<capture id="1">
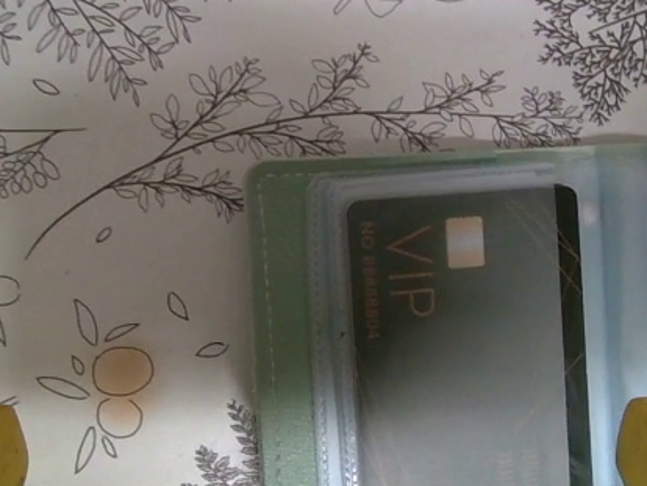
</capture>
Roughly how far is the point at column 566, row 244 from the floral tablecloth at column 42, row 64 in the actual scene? ~12.2 cm
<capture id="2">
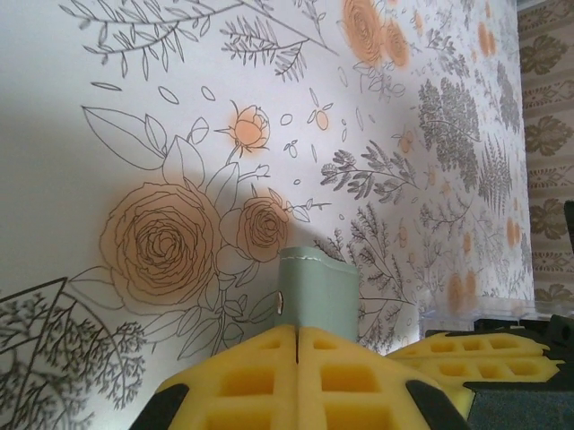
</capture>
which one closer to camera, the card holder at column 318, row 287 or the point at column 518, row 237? The card holder at column 318, row 287
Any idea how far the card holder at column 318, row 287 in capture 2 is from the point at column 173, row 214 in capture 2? ~5.3 cm
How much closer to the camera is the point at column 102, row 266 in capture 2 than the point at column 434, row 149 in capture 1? 4.7 cm
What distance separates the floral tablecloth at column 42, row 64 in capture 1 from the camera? ~12.7 cm
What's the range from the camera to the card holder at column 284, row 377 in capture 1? ~13.4 cm
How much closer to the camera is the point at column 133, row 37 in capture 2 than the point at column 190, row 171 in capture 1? 2.8 cm
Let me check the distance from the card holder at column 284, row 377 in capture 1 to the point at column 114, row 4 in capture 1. ~8.9 cm
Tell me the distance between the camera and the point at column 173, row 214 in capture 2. ~11.1 cm
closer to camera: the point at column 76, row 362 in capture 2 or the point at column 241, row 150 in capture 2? The point at column 76, row 362 in capture 2
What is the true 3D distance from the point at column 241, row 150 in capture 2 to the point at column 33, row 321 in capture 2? ~8.3 cm
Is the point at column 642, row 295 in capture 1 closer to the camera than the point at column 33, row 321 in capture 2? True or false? False
